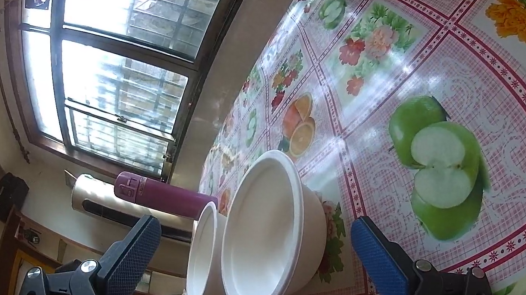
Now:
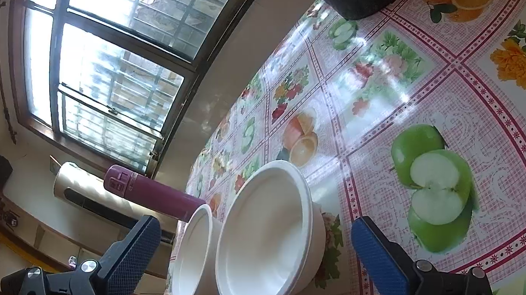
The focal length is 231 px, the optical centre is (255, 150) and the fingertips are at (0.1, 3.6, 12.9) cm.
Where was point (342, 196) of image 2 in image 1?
[341, 182]
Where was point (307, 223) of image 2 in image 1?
[296, 215]
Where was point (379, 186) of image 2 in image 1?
[379, 168]
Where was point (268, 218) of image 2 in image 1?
[270, 211]
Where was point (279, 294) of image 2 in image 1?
[275, 292]
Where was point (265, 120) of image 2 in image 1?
[266, 110]
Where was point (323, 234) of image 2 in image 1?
[323, 225]
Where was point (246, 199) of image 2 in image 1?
[246, 194]
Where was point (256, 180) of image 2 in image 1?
[253, 173]
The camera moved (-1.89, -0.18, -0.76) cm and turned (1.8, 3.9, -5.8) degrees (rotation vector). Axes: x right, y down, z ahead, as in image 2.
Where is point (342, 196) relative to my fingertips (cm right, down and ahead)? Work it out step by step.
Match in image 1: (341, 182)
Lens distortion: small
Without the rotation = (341, 182) rotated by (-1.8, -3.9, 5.8) degrees = (320, 196)
Disparity in x = 320 - 342 = -22 px
Pixels from centre = 320 - 255 = 65 px
Depth = (focal length * move right - pixels from centre * move ahead) / disparity = (231 * (-1.89) - 65 * (-0.76)) / (-22) = (-436.59 - (-49.4)) / (-22) = -387.19 / (-22) = 17.6 cm
Right of the camera ~ 7.1 cm
Down from the camera ~ 3.7 cm
Offset = (right, down, depth) - fingertips = (7.1, 3.7, 17.6) - (0.1, 3.6, 12.9) = (7.0, 0.1, 4.7) cm
Would the fingertips close on that exact spot? no
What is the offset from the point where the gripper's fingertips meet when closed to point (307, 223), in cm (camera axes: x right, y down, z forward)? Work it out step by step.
Match in image 1: (296, 215)
Lens distortion: small
Without the rotation = (296, 215) rotated by (-1.8, -3.9, 5.8) degrees = (273, 225)
Disparity in x = 273 - 307 = -34 px
Pixels from centre = 273 - 255 = 18 px
Depth = (focal length * move right - pixels from centre * move ahead) / disparity = (231 * (-1.89) - 18 * (-0.76)) / (-34) = (-436.59 - (-13.68)) / (-34) = -422.91 / (-34) = 12.4 cm
Right of the camera ~ 3.0 cm
Down from the camera ~ 4.1 cm
Offset = (right, down, depth) - fingertips = (3.0, 4.1, 12.4) - (0.1, 3.6, 12.9) = (2.9, 0.5, -0.5) cm
Would the fingertips close on that exact spot? maybe
